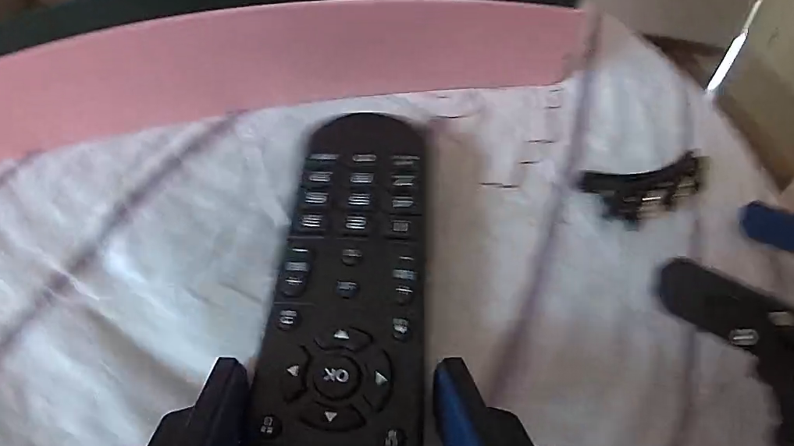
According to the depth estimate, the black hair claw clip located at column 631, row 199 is 161 mm from the camera.
